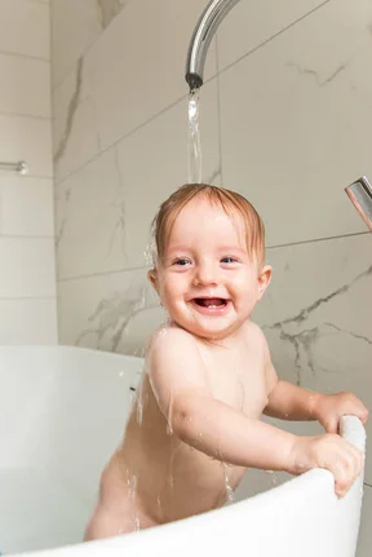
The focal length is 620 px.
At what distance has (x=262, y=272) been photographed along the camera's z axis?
73cm

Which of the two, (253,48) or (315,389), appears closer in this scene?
(315,389)

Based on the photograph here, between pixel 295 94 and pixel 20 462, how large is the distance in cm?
111

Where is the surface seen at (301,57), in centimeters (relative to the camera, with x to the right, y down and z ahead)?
(18, -34, 96)

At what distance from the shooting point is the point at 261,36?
105 centimetres

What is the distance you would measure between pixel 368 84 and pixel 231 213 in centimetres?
30

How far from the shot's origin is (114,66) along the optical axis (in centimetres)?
165

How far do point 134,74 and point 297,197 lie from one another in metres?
0.76

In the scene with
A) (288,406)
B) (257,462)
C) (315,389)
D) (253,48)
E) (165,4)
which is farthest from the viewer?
(165,4)

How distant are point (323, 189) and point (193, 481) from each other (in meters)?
0.46

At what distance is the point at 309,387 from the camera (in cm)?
91

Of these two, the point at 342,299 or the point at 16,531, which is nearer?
the point at 342,299

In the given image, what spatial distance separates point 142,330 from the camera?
1.45 meters

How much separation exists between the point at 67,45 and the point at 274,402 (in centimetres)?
160

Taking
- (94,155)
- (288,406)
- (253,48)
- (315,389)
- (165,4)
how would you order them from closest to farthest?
(288,406)
(315,389)
(253,48)
(165,4)
(94,155)

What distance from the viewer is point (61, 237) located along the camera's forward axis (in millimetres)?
2051

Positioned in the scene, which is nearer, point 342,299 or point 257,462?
point 257,462

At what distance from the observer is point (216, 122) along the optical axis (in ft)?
3.83

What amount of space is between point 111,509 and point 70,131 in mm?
1464

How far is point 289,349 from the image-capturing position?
0.96 meters

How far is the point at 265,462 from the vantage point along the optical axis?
1.77 feet

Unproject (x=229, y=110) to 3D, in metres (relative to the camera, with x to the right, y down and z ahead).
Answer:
(0.08, -0.30, 1.13)

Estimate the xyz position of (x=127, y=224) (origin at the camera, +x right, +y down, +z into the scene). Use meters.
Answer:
(-0.15, -0.14, 1.56)
